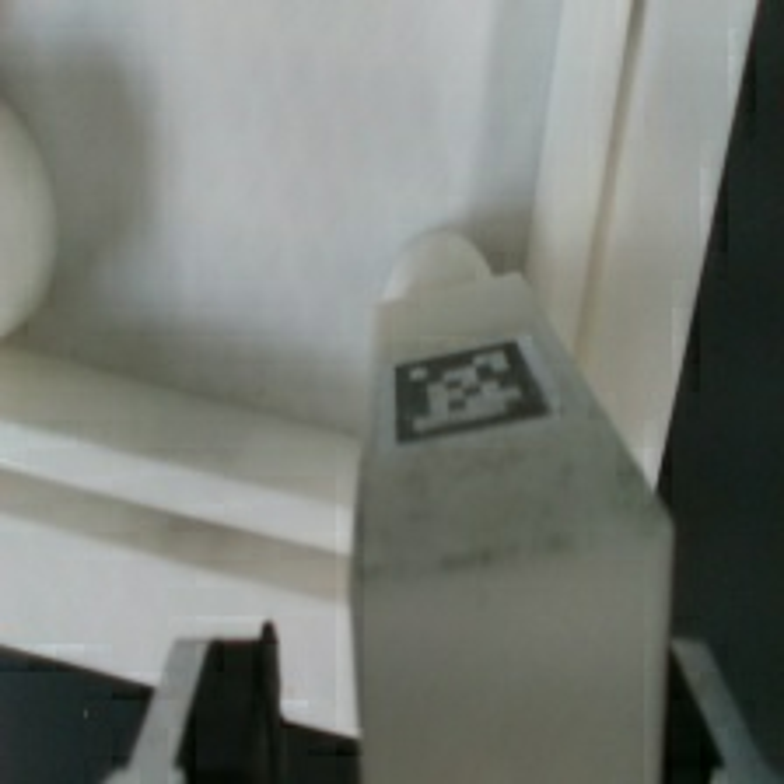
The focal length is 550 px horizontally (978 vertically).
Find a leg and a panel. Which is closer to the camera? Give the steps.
Leg: pixel (491, 491), depth ≈ 6.4 cm
Panel: pixel (246, 211), depth ≈ 14.1 cm
Comparison: 6.4 < 14.1
Closer: leg
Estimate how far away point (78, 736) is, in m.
0.17
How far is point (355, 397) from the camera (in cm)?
15.0
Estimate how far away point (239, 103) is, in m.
0.14
